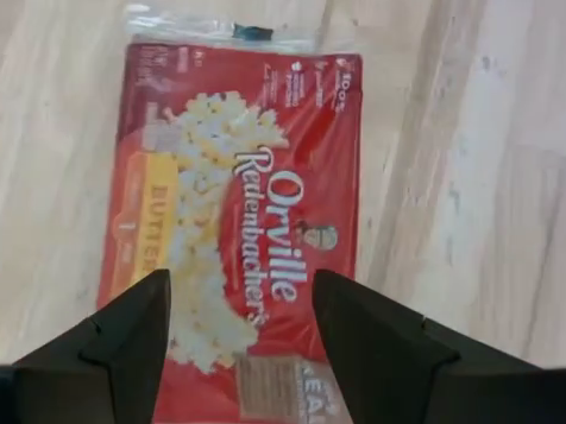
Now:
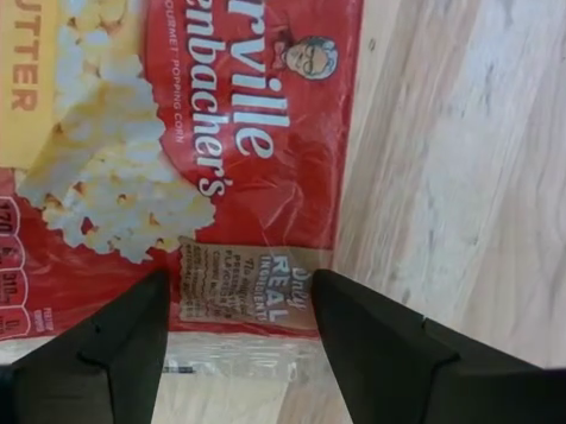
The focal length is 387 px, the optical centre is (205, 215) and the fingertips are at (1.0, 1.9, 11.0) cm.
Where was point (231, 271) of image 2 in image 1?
[279, 384]
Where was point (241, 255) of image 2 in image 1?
[281, 368]
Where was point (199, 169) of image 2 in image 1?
[247, 307]
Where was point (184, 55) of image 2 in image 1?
[239, 237]
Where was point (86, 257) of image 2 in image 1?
[170, 369]
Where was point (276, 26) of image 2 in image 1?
[296, 219]
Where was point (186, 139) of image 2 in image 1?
[239, 287]
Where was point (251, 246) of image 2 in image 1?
[285, 357]
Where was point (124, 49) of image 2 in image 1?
[207, 235]
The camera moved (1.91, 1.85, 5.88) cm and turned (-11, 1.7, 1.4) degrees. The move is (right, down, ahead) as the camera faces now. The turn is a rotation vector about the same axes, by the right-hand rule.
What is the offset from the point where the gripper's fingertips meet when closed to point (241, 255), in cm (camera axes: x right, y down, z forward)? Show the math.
Same point in image 1: (281, 368)
Lens distortion: small
With the camera's turn undone = (281, 368) rotated by (11, -1.7, -1.4) degrees = (268, 285)
Disparity in y = 285 - 255 = 30 px
Pixels from centre = 285 - 215 = 70 px
Depth = (focal length · move down - pixels from centre · move ahead) / disparity = (387 · 1.85 - 70 · 5.88) / 30 = (715.95 - 411.6) / 30 = 304.35 / 30 = 10.1 cm
Right of the camera = (x - centre x) · depth / focal length = (241 - 205) · 10.1 / 387 = 0.9 cm
Down from the camera = (y - centre y) · depth / focal length = (255 - 215) · 10.1 / 387 = 1.0 cm
Offset = (right, down, depth) - fingertips = (0.9, 1.0, 10.1) - (1.0, 1.9, 11.0) = (-0.1, -0.9, -0.9) cm
If I closed now, would that point be between the fingertips? maybe
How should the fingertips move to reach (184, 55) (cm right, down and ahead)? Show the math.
Same point in image 1: (239, 237)
Lens distortion: small
With the camera's turn undone = (239, 237) rotated by (11, -1.7, -1.4) degrees = (227, 162)
Disparity in y = 162 - 55 = 107 px
Pixels from centre = 162 - 215 = -53 px
Depth = (focal length · move down - pixels from centre · move ahead) / disparity = (387 · 1.85 - (-53) · 5.88) / 107 = (715.95 - (-311.64)) / 107 = 1027.59 / 107 = 9.6 cm
Right of the camera = (x - centre x) · depth / focal length = (184 - 205) · 9.6 / 387 = -0.5 cm
Down from the camera = (y - centre y) · depth / focal length = (55 - 215) · 9.6 / 387 = -4.0 cm
Offset = (right, down, depth) - fingertips = (-0.5, -4.0, 9.6) - (1.0, 1.9, 11.0) = (-1.5, -5.9, -1.4) cm
If I closed now, would that point be between the fingertips? no
